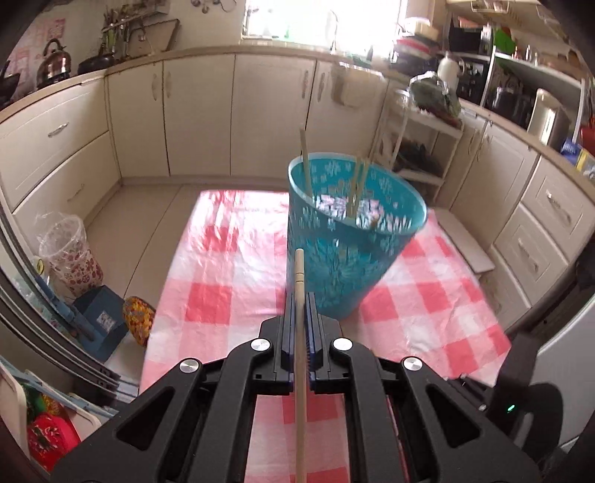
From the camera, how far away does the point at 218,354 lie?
21.3 centimetres

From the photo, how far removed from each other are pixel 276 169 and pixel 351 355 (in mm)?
1211

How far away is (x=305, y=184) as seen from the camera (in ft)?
0.734

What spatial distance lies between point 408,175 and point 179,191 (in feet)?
3.965

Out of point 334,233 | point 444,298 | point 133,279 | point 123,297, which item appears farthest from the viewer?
point 133,279

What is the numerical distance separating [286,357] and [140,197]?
138.5 centimetres

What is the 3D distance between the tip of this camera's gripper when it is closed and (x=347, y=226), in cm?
6.3

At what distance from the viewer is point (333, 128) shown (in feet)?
3.421

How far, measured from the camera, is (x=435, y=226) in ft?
1.510

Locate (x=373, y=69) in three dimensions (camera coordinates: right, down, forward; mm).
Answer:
(373, -825, 819)

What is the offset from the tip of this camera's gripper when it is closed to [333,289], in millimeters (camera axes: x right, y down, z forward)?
(36, 11, 83)

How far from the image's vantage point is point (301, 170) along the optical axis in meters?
0.219

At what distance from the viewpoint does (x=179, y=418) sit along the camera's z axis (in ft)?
0.128

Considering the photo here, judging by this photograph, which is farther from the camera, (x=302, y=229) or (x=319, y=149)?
(x=319, y=149)

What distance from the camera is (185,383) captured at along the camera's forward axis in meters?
0.052

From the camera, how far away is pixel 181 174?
3.798 ft

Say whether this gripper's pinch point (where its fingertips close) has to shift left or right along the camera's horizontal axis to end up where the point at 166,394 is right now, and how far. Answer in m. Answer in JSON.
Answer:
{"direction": "left", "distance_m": 0.037}

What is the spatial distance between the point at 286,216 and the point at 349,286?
8.94 inches

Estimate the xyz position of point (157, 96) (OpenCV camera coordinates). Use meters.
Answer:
(-0.691, -0.729, 0.821)

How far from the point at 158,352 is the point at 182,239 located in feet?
0.574

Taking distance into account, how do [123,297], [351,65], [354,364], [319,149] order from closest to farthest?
[354,364] → [123,297] → [351,65] → [319,149]

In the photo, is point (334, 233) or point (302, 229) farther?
point (302, 229)

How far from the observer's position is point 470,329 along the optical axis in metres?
0.260

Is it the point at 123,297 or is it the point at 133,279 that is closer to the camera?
the point at 123,297

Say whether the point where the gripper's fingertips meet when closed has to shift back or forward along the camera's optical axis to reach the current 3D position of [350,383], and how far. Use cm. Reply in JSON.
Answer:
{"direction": "back", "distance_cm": 7.2}

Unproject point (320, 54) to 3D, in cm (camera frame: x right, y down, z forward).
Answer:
(11.4, -85.3, 77.8)

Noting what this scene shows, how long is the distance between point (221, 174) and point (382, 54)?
4.673 ft
